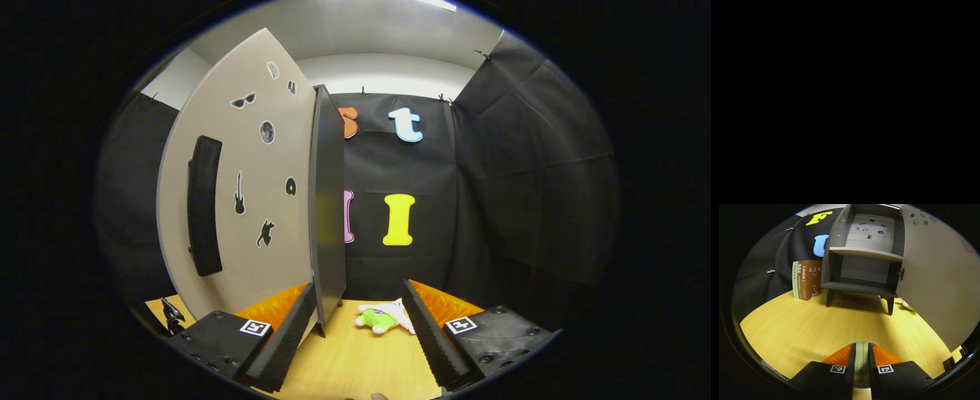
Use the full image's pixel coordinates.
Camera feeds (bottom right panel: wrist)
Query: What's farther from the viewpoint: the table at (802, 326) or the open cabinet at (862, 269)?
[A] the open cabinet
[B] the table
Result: A
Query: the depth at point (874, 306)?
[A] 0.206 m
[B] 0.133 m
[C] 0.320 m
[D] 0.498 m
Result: D
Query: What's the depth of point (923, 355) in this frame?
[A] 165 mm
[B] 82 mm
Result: A
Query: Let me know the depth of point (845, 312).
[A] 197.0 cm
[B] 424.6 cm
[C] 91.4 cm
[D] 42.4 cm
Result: D
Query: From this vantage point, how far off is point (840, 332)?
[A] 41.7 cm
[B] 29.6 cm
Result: B
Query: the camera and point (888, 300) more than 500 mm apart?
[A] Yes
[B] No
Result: B
